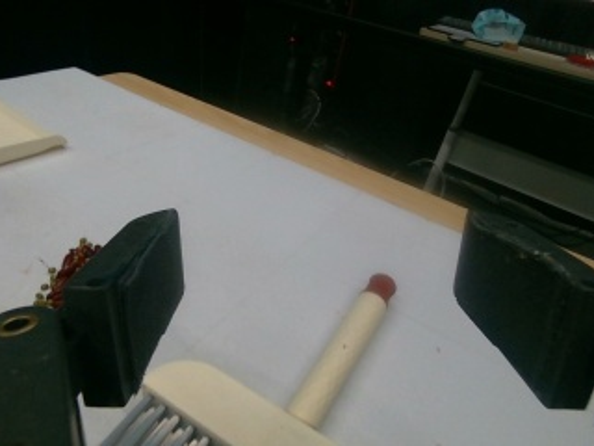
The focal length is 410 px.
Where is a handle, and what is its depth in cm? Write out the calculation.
Pixel: (322, 385)
Opposite edges: (331, 341), (359, 357)
Apparent span = sqrt((359 - 331)^2 + (357 - 341)^2) = 32 px
Real span: about 2.1 cm
Depth = focal length * real span / apparent span = 410 * 2.1 / 32 = 26.9 cm
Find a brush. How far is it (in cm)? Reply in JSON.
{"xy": [199, 409], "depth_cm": 21.1}
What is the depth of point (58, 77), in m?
0.604
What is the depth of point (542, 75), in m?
0.942
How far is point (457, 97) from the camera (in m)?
1.567
